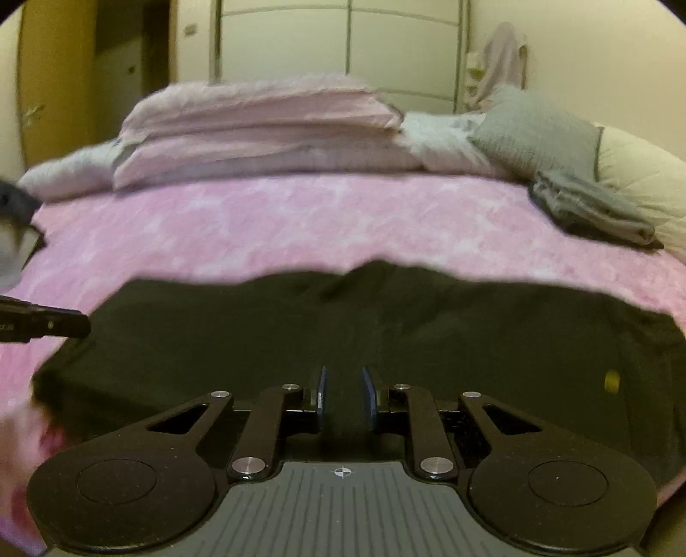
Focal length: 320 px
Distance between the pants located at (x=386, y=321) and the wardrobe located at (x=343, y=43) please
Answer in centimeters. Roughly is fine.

It comes to 230 cm.

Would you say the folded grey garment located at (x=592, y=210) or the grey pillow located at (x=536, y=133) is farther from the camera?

The grey pillow sits farther back.

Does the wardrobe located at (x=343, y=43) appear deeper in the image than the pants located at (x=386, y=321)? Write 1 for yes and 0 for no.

1

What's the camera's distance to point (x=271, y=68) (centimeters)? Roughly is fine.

It's 174 cm away.

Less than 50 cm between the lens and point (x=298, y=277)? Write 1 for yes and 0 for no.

1

